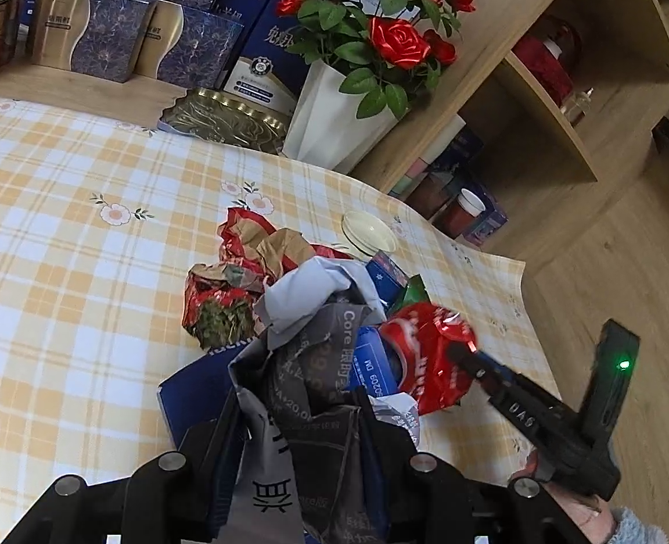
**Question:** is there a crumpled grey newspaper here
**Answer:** yes

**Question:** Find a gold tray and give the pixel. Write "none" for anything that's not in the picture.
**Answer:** [229, 120]

